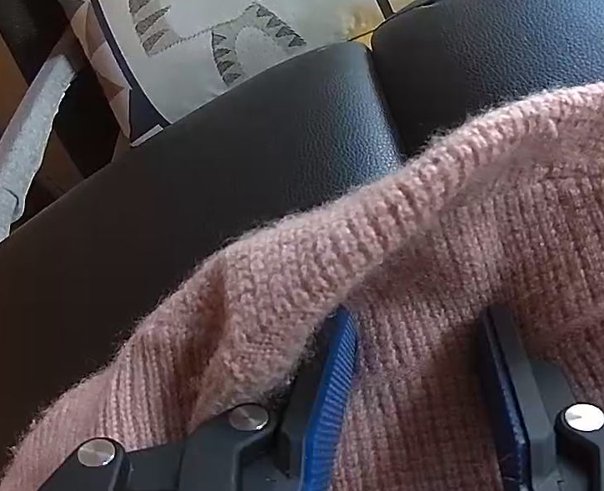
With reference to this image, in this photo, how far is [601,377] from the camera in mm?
93

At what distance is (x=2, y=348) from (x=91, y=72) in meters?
0.556

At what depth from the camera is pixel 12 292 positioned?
0.930ft

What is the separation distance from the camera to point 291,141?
21.5 centimetres

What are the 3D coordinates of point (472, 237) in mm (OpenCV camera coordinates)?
(39, -1, 113)

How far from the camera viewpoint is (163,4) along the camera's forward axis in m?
0.573

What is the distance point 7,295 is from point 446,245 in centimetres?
28.1

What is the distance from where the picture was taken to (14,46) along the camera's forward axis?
0.778 m

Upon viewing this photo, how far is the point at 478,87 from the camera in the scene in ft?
0.587

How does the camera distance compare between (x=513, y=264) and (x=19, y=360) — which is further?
(x=19, y=360)

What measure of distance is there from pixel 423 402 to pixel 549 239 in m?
0.047

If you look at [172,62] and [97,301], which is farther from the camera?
[172,62]

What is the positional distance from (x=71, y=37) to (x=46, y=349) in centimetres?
62.5

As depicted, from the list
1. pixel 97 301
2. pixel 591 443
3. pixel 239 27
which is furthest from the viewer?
pixel 239 27

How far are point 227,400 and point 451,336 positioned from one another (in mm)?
51

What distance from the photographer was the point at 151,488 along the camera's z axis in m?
0.074

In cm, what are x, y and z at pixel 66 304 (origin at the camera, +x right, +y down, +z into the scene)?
(-12.2, 3.2, 24.3)

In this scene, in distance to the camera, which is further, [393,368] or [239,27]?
[239,27]

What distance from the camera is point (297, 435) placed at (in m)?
0.081

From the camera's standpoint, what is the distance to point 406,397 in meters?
0.112

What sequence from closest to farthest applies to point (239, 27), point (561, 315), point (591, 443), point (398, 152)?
point (591, 443)
point (561, 315)
point (398, 152)
point (239, 27)

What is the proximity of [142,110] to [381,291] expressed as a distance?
0.603 meters

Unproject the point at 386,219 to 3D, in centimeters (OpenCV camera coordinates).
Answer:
(1.8, -0.5, 10.6)
